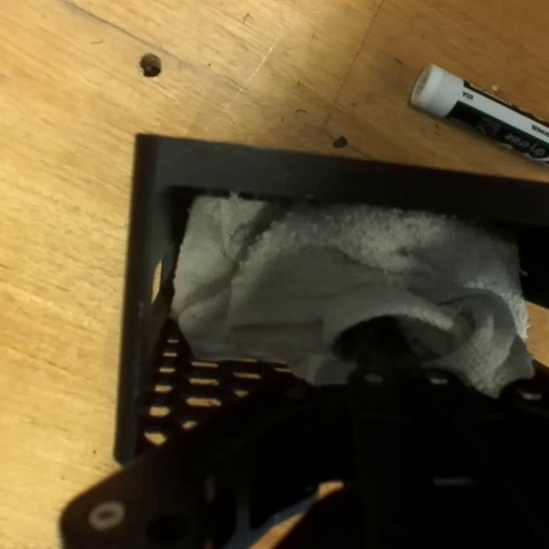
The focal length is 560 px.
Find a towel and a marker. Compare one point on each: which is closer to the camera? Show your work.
Towel: at (277, 246), depth: about 19.7 cm
Marker: at (447, 96), depth: about 24.0 cm
Comparison: 19.7 < 24.0
Answer: towel
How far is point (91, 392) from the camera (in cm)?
26.4
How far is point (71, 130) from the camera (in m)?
0.244
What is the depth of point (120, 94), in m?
0.243
